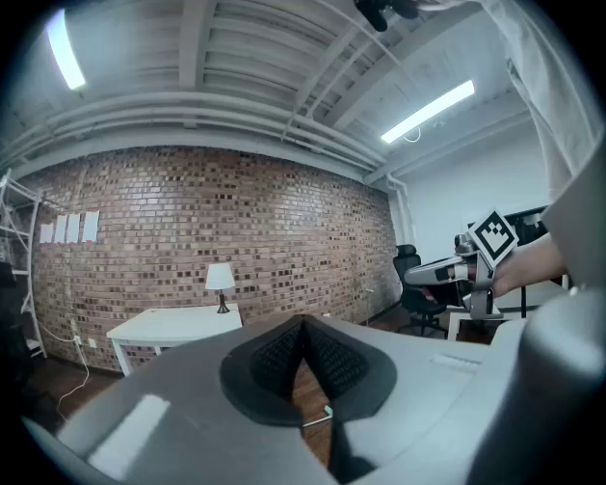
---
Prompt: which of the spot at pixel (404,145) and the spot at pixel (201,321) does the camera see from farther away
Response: spot at pixel (404,145)

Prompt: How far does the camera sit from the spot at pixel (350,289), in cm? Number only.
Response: 192

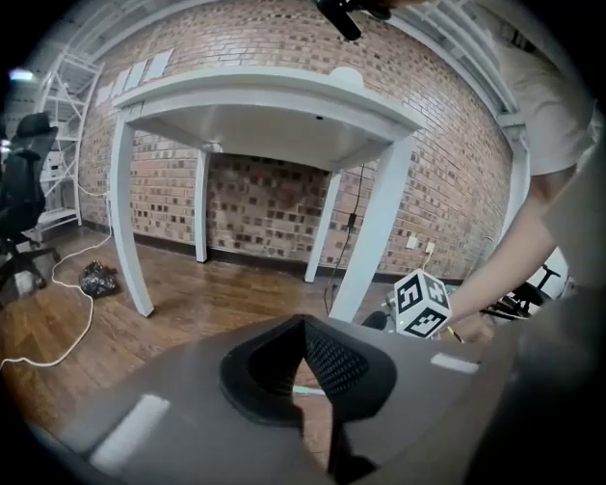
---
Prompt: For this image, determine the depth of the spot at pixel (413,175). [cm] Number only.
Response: 85

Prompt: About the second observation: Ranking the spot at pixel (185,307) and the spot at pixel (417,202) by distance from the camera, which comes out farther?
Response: spot at pixel (417,202)

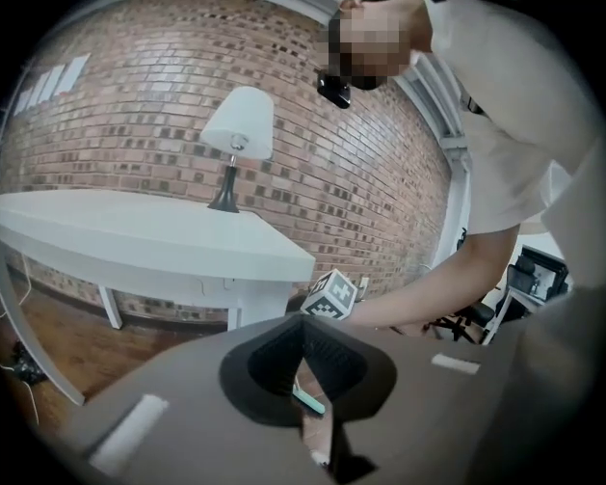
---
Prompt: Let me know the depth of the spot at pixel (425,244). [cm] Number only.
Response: 172

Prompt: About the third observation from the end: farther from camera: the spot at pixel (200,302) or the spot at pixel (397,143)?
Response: spot at pixel (397,143)

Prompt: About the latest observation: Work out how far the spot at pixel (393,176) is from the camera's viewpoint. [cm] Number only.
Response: 107

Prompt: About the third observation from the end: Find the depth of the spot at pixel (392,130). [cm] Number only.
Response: 125

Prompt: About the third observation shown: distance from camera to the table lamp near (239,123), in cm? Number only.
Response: 28

